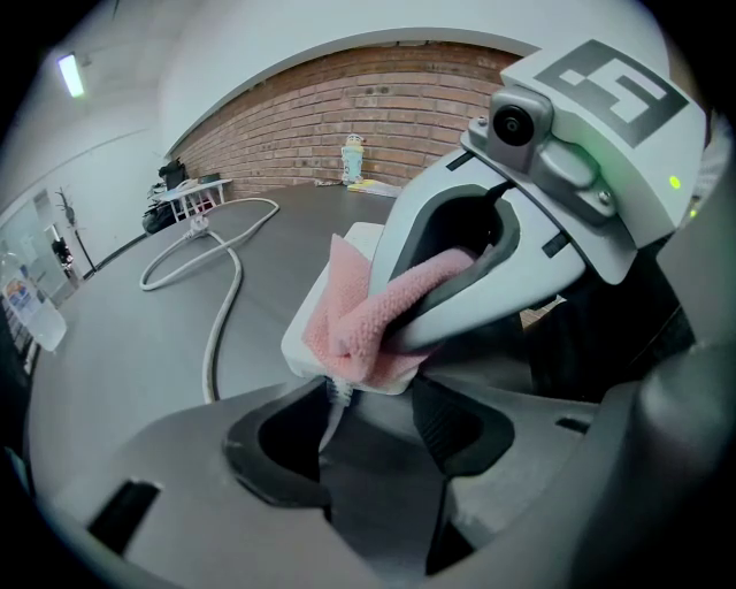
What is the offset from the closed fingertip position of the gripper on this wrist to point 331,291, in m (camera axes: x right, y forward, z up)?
(-0.033, 0.003, 0.054)

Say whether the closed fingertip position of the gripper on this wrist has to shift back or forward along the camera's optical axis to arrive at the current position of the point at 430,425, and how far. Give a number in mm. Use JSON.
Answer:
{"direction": "back", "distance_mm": 54}

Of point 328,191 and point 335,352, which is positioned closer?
point 335,352

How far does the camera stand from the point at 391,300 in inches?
3.36

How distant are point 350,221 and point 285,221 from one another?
5.36 inches

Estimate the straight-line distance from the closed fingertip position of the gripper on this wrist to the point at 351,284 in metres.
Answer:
0.062

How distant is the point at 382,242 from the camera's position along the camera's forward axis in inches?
4.35

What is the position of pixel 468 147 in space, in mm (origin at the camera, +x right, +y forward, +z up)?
(68, 89, 100)

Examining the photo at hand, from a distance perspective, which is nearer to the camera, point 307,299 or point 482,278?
point 482,278

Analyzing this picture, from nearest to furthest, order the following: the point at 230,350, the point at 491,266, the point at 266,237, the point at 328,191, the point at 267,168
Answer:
the point at 491,266 → the point at 230,350 → the point at 266,237 → the point at 328,191 → the point at 267,168

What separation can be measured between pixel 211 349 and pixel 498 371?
0.780 ft

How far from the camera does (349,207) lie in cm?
43.2

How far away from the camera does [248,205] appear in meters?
0.430

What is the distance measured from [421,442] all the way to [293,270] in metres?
0.206

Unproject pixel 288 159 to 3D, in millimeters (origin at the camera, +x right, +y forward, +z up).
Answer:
(-532, 916, 876)

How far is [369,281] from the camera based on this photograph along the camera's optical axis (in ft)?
0.366

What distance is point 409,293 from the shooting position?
89 millimetres

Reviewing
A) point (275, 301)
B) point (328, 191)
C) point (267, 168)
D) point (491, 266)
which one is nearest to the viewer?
point (491, 266)

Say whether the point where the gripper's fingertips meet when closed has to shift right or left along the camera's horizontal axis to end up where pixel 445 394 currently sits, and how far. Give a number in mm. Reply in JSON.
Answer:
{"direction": "right", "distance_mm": 17}

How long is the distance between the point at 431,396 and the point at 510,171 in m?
0.128

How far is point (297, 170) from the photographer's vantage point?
939 mm

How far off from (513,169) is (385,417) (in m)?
0.171

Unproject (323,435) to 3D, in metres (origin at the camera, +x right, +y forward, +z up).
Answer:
(-0.025, 0.077, -0.078)

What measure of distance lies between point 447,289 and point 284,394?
88 millimetres

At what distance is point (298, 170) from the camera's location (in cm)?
93.8

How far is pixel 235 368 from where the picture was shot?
10.5cm

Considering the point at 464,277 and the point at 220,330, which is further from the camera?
the point at 220,330
